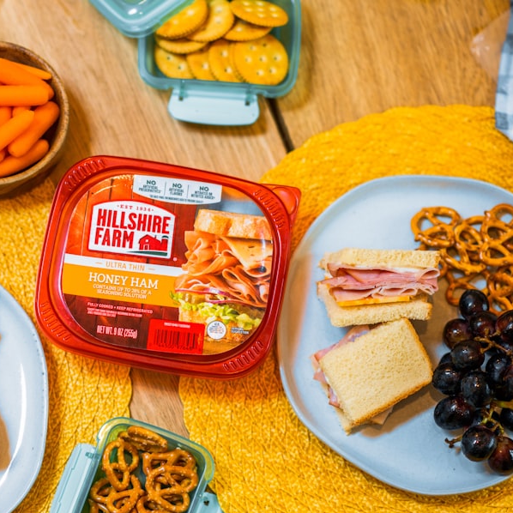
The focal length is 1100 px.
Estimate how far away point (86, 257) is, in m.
0.822
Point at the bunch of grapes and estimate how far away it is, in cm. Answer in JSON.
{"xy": [499, 377], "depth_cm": 80.3}
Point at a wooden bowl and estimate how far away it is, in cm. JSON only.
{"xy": [20, 177], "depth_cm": 81.2}
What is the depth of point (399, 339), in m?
0.823
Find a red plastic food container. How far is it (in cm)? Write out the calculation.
Pixel: (164, 267)
Endpoints: (43, 256), (285, 277)
Span in the image = √((285 - 43)² + (277 - 256)²) = 243 px
True span ≈ 18.0 cm
Distance from the camera = focal length × true span / span in the image = 1100 × 18.0 / 243 = 81.5 cm
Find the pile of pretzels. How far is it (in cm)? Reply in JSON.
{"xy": [495, 258], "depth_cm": 84.9}
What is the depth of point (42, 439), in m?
0.815
